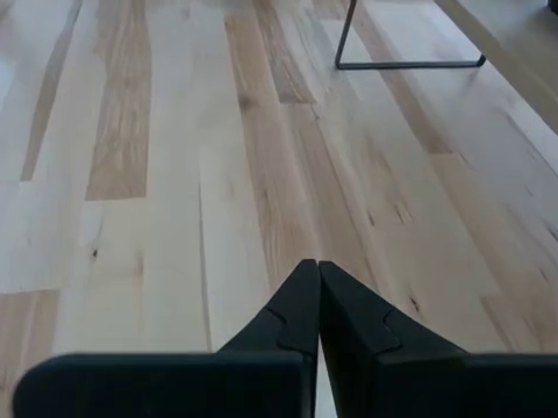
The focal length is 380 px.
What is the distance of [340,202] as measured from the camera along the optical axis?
319 mm

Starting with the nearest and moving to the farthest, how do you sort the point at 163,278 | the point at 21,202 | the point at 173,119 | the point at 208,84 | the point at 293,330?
the point at 293,330 < the point at 163,278 < the point at 21,202 < the point at 173,119 < the point at 208,84

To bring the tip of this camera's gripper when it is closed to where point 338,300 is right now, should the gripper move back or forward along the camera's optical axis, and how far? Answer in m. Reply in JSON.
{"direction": "back", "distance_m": 0.029}

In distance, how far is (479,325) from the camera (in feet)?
0.854

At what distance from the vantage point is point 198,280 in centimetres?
26.3

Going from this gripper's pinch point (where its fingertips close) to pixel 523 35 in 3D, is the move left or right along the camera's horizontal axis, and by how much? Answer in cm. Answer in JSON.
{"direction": "right", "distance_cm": 13.2}

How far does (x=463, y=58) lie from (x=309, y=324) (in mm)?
530

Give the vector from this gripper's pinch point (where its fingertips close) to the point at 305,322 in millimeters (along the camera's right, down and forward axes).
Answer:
(-7, 1, -40)

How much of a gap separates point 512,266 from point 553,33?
6.62 inches

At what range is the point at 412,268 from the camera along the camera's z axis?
284mm

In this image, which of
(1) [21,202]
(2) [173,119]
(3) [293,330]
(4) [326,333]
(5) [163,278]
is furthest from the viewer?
(2) [173,119]

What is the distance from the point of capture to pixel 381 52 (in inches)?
18.86

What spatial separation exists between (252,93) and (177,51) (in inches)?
4.52

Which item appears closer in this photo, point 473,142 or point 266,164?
point 266,164

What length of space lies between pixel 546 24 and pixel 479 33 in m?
0.047

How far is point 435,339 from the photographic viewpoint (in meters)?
0.062

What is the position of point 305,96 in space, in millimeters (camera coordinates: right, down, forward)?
(28, -121, 407)

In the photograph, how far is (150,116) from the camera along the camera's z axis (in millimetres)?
364

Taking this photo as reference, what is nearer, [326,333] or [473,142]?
[326,333]

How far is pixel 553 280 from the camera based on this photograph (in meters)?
0.290

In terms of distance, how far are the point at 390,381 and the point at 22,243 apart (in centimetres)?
29.2

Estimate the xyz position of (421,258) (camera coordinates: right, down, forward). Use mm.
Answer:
(111, 38, 291)

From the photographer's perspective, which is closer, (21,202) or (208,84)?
(21,202)

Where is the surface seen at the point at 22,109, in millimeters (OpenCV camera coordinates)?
(-242, -94, 354)

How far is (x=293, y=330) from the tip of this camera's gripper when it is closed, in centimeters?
4.4

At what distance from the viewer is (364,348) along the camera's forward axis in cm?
6.4
